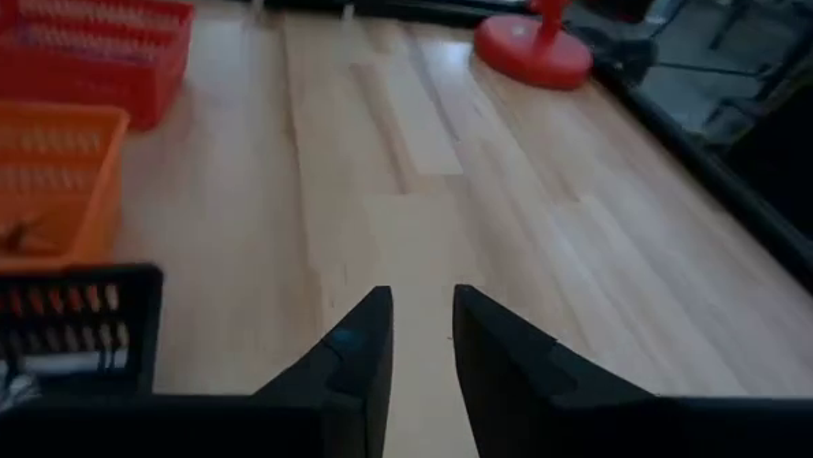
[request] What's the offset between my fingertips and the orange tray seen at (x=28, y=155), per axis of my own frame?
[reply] 211 mm left, 6 mm up, 152 mm forward
